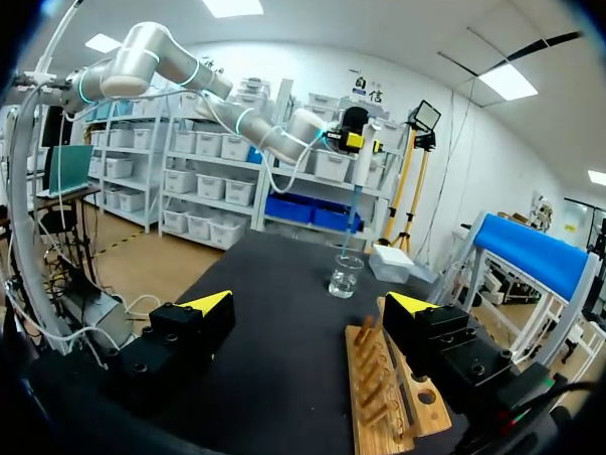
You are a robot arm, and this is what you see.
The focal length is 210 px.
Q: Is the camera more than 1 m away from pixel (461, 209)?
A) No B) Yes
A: B)
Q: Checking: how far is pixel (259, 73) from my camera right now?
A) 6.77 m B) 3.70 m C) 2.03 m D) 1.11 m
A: C)
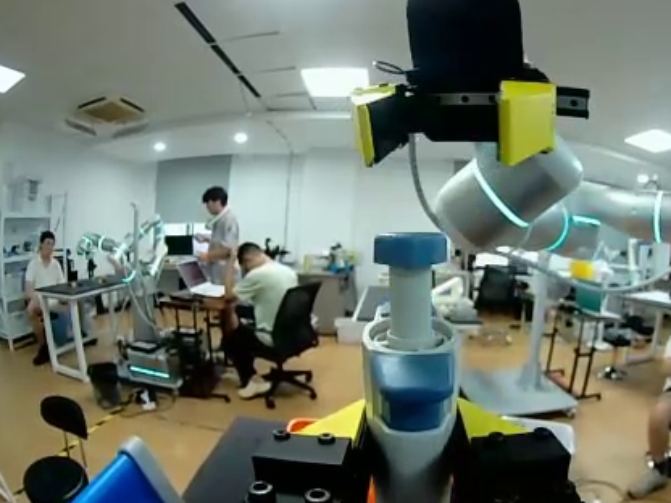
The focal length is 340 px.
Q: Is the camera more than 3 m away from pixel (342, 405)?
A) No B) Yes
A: A)
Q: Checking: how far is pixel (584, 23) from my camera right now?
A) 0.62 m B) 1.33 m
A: B)
